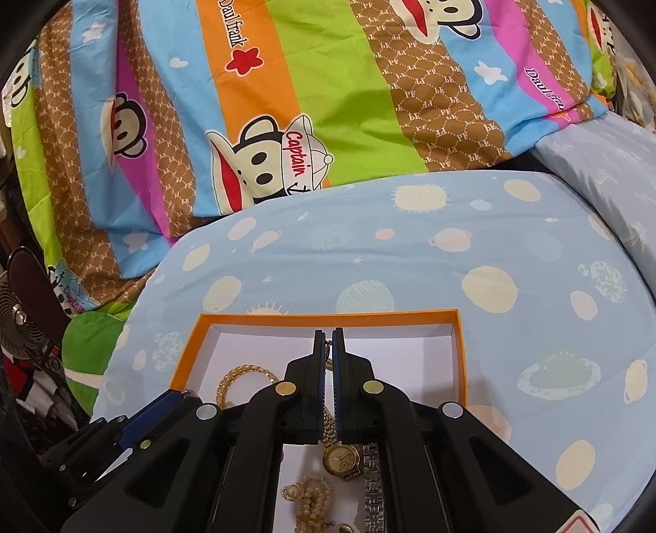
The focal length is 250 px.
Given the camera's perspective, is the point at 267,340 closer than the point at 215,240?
Yes

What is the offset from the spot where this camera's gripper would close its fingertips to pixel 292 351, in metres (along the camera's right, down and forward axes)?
(-0.030, 0.022, 0.060)

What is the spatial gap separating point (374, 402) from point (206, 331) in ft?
0.612

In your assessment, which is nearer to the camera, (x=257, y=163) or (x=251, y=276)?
(x=251, y=276)

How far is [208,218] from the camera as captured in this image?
16.95 inches

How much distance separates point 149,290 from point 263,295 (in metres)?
0.240

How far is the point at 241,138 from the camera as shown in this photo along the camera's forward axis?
1.178 feet

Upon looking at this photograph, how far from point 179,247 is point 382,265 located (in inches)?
13.64

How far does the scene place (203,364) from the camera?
0.200m

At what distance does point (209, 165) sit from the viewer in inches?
15.62

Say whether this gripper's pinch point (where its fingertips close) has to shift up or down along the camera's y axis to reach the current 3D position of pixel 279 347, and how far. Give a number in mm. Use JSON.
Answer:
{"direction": "down", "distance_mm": 20}

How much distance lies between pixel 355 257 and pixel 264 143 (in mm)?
273

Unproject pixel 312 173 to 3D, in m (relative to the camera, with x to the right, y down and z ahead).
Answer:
(-0.027, -0.162, 0.379)

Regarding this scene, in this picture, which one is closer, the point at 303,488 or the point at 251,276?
the point at 303,488

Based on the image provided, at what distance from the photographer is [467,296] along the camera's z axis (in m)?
0.175

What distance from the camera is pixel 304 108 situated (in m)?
0.346

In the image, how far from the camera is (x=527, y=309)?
0.147 metres

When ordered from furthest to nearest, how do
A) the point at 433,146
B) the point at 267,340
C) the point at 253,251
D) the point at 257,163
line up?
1. the point at 257,163
2. the point at 433,146
3. the point at 253,251
4. the point at 267,340

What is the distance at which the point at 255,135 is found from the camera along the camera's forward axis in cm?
36.3

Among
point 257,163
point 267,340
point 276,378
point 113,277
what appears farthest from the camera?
point 113,277

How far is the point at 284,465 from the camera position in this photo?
131 mm

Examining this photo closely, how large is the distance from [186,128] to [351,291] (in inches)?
17.71

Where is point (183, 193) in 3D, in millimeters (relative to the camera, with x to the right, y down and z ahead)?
(-293, -165, 431)

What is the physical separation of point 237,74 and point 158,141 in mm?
252

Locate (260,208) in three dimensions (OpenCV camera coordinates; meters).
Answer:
(-0.104, -0.102, 0.367)

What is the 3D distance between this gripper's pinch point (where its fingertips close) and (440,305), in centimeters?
9.6

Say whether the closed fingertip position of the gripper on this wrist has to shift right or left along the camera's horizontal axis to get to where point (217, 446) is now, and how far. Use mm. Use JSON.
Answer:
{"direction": "left", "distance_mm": 33}
